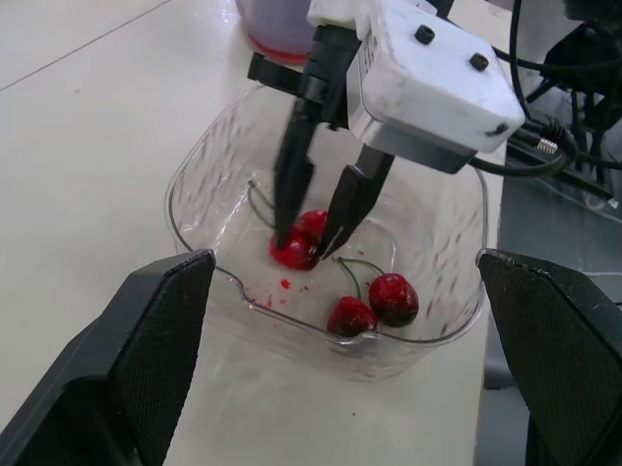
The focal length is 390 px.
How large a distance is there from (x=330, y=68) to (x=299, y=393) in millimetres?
160

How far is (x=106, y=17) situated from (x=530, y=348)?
0.444 meters

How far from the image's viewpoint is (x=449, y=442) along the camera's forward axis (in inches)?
8.12

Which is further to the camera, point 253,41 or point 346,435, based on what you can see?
point 253,41

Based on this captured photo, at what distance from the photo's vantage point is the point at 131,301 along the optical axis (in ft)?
0.220

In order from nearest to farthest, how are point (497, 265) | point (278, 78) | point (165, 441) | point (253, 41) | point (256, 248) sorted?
1. point (165, 441)
2. point (497, 265)
3. point (278, 78)
4. point (256, 248)
5. point (253, 41)

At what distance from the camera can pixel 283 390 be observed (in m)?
0.203

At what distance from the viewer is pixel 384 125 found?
0.104 meters

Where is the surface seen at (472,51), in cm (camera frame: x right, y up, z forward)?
(4.8, 5.4, 11.4)

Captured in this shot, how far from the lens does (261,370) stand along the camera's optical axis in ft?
0.677

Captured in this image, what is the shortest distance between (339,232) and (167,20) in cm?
31.9

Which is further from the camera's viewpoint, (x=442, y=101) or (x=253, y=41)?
(x=253, y=41)

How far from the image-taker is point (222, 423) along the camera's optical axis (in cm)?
18.7

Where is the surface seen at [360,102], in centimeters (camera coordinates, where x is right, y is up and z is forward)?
(1.3, 3.5, 10.6)

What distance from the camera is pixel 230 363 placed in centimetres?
20.5

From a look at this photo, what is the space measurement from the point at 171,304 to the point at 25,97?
0.303 meters

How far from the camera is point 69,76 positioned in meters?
0.309
